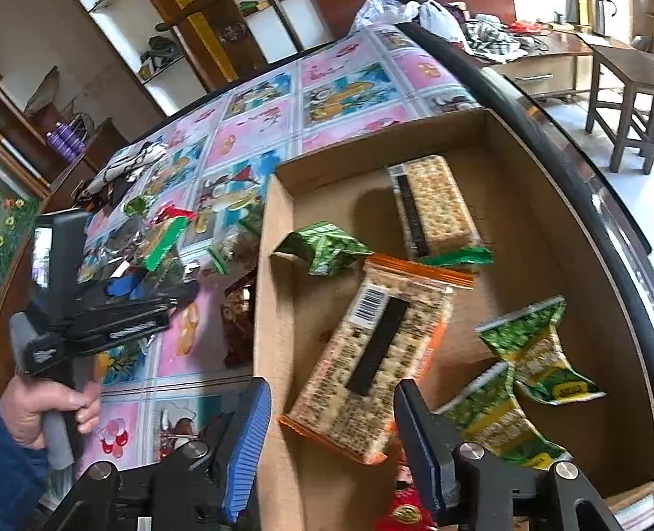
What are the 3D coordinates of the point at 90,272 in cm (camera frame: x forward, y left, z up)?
(42.9, 37.1, -0.1)

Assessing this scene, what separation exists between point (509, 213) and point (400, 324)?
0.412ft

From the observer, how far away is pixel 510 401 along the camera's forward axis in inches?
4.92

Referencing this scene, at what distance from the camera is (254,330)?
0.731ft

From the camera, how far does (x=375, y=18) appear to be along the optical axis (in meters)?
1.150

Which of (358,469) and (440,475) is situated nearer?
(440,475)

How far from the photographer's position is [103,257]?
1.242ft

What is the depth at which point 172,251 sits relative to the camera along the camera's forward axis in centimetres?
30.6

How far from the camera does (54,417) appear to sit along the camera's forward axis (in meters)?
0.181

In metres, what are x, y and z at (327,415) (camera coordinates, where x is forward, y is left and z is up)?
(0.169, 0.000, -0.082)

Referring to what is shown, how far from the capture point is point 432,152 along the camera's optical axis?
0.280 metres

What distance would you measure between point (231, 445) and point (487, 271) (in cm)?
18.5

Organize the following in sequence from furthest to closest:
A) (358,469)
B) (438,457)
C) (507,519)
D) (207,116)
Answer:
1. (207,116)
2. (358,469)
3. (438,457)
4. (507,519)

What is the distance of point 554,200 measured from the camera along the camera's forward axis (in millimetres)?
181

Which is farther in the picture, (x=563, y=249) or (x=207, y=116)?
(x=207, y=116)

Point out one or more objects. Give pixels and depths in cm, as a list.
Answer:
- cardboard box (444,137): 26.8 cm

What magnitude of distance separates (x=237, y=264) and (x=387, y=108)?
248 millimetres

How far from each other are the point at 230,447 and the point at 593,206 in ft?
0.921
